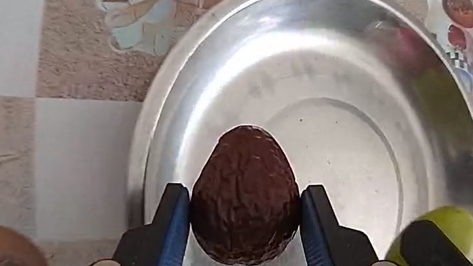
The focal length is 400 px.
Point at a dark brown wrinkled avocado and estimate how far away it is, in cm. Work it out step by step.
Pixel: (244, 195)
Edge pixels: (192, 195), (299, 195)
Size in the image = 299 − 192 = 107 px
Real size ≈ 3.3 cm
Depth = focal length × real size / size in the image = 400 × 3.3 / 107 = 12.3 cm
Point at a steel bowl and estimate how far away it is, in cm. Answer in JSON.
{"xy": [364, 35], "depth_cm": 23.2}
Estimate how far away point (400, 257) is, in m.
0.150
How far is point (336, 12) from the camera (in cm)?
21.8
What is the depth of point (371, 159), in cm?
23.0
